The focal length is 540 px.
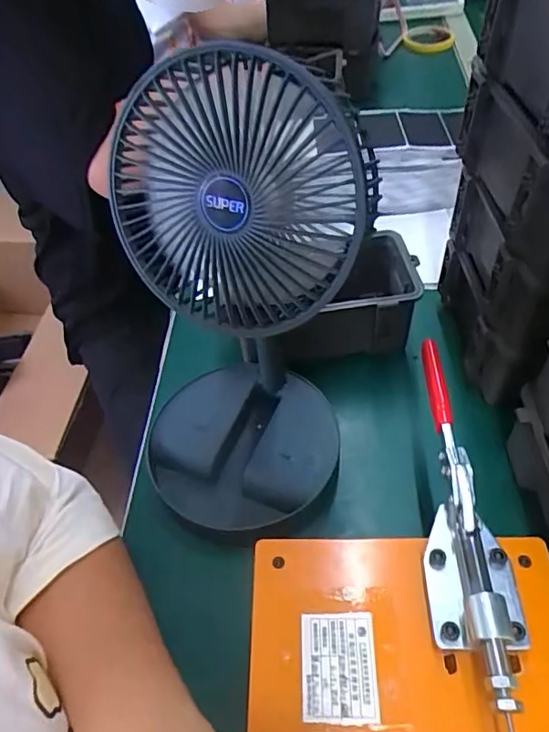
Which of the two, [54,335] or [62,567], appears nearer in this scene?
[62,567]

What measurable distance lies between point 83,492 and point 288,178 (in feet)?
0.851

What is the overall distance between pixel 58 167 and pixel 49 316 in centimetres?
67.2

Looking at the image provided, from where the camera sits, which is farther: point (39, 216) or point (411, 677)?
point (39, 216)

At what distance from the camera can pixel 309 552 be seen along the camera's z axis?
34.3 cm

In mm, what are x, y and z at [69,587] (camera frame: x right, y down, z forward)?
(-123, 133, 327)

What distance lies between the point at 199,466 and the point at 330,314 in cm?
17.4

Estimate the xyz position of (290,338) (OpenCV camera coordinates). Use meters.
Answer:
(0.015, -0.025, 0.502)

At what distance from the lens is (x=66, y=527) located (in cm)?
35.5

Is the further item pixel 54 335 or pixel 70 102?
pixel 54 335

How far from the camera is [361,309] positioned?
18.69 inches

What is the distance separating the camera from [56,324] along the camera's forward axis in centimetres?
121.5

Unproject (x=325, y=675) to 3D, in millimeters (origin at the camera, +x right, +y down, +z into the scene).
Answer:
(28, 170, 299)

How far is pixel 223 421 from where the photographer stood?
478 millimetres

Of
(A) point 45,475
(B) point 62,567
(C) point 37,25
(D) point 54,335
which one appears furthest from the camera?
(D) point 54,335

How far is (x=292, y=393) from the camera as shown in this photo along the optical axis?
480 millimetres

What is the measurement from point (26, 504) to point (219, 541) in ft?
0.499

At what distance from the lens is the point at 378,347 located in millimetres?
521

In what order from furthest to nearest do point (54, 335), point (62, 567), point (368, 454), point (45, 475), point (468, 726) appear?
point (54, 335), point (368, 454), point (45, 475), point (62, 567), point (468, 726)

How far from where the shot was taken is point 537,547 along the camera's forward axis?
1.100 ft

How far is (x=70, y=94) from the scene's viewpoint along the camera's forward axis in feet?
1.877

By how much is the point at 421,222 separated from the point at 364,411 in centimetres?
28.7

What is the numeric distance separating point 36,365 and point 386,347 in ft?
3.225
